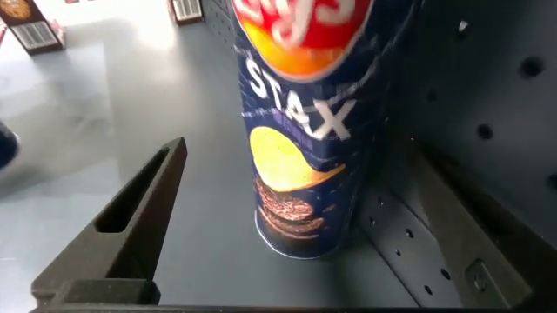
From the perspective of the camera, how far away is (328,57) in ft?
0.28

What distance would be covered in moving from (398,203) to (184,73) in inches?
11.53

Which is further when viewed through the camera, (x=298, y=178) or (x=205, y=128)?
(x=205, y=128)

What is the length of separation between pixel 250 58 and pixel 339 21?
3.5 centimetres

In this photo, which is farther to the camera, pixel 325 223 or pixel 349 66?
pixel 325 223

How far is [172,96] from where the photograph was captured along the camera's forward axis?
0.32 meters

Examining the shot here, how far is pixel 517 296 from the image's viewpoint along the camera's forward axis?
0.216 feet

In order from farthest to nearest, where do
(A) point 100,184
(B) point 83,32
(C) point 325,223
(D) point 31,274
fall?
(B) point 83,32 → (A) point 100,184 → (D) point 31,274 → (C) point 325,223

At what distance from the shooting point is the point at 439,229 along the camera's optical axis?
0.10 m

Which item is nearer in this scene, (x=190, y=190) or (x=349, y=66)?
(x=349, y=66)

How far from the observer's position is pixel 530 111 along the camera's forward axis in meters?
0.09

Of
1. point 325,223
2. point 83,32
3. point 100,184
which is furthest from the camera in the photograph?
point 83,32

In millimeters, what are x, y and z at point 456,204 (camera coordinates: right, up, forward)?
(56, -15, 88)

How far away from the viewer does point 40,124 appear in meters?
0.29

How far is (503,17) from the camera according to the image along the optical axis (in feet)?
0.27

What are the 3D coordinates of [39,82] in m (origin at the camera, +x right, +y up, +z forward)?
(-0.293, 0.091, 0.348)

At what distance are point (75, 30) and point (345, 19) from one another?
52.3 centimetres

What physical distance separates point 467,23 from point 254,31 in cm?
6.9

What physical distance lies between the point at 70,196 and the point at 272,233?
0.18m

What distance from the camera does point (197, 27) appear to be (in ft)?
1.41

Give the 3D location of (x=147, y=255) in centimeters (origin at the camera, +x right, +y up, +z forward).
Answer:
(-3.9, -3.0, 8.5)

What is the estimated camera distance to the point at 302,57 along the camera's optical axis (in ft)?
0.28

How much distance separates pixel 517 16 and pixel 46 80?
0.45 metres
